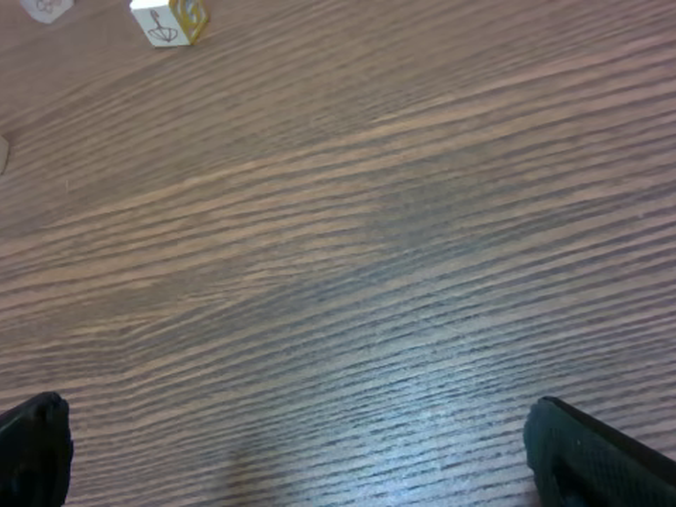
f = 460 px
(1) Is point (x=630, y=111) farther from the camera than point (x=366, y=41), or is it the other way around?
Solution: Point (x=366, y=41)
(2) Checking: how far is point (x=30, y=442) from my camera right now?
Solution: 7.6 centimetres
(3) Find the distance between point (x=518, y=465) and the camera.
Solution: 12.9 centimetres
(4) Check whether the distance from the camera to point (x=420, y=223) exceeds 9 centimetres. (yes/no)
Solution: Yes
(5) How far from the camera would you say point (x=475, y=303) is?
Solution: 15.5 centimetres
